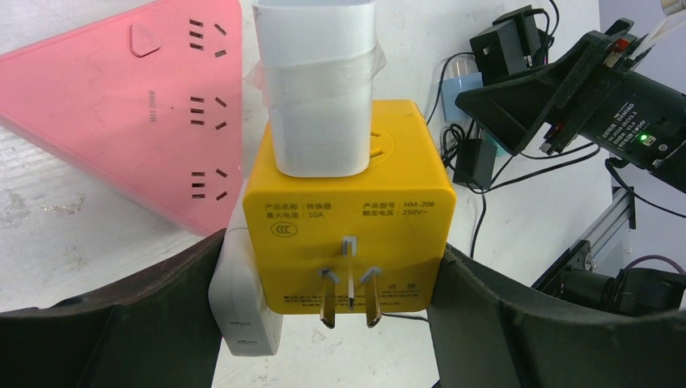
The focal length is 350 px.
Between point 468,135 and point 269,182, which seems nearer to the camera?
point 269,182

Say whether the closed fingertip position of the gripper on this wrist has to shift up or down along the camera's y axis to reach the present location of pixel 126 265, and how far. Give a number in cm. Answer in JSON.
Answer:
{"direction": "down", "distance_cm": 2.4}

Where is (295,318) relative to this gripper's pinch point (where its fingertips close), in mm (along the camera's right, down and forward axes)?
(-32, 80, 133)

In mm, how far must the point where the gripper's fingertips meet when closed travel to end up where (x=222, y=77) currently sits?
122

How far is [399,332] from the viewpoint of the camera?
0.351 metres

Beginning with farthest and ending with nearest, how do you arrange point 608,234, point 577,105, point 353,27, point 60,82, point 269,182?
point 608,234
point 577,105
point 60,82
point 269,182
point 353,27

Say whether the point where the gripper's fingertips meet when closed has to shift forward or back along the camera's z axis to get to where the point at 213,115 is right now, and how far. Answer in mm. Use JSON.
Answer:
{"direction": "forward", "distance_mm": 53}

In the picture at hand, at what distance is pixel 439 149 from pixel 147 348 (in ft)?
1.085

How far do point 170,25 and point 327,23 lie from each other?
15.1cm

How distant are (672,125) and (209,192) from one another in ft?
1.030

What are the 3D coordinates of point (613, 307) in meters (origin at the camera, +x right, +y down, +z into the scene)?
(0.362, 0.145, 0.459)

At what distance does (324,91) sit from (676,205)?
84.2 cm

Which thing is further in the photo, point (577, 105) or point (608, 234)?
point (608, 234)

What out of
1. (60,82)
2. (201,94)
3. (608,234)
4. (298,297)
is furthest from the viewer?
(608,234)

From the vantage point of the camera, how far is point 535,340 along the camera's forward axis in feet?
0.199

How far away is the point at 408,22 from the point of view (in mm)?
326

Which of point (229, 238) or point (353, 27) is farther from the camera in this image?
point (229, 238)

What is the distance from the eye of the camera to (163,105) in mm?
183

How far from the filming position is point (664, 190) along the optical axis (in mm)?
647

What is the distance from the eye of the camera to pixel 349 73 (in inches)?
3.05

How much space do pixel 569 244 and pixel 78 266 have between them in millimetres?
632

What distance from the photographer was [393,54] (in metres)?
0.319

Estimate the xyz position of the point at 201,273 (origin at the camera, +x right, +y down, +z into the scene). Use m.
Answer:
(-0.044, 0.024, 0.110)

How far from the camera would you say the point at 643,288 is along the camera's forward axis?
439 millimetres

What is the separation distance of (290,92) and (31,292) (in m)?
0.205

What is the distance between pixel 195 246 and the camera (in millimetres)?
120

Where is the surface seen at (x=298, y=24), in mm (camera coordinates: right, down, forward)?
(-9, -35, 71)
